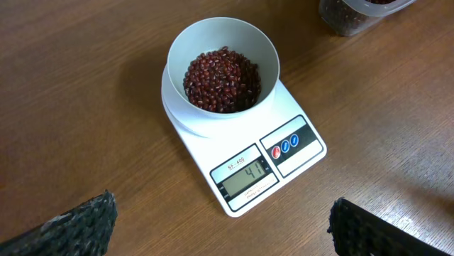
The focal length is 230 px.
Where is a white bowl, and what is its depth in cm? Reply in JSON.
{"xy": [213, 33], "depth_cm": 27.5}
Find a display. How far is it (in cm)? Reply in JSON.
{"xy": [250, 174], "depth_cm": 27.7}
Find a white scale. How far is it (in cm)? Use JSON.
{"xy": [259, 148], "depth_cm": 28.5}
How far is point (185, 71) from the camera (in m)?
0.284
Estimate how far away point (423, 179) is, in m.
0.308
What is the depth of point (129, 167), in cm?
28.9
